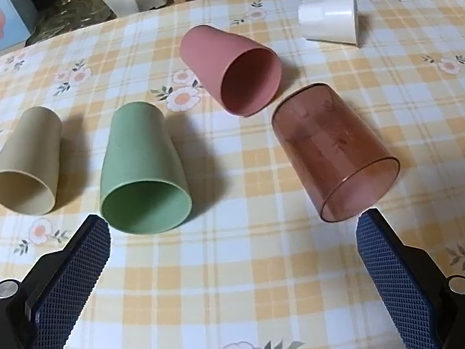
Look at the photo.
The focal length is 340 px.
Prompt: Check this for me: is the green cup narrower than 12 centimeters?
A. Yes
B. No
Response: A

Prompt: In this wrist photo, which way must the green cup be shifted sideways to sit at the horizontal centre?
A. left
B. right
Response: B

